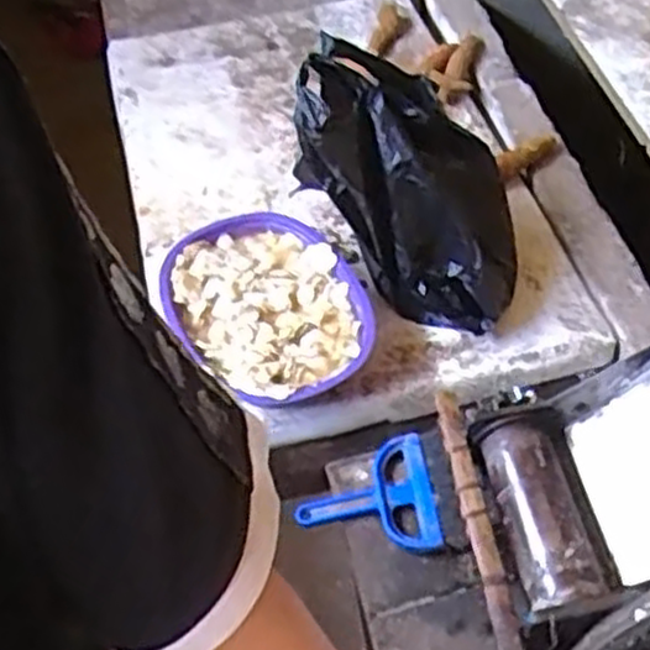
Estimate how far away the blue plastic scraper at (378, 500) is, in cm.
93.6
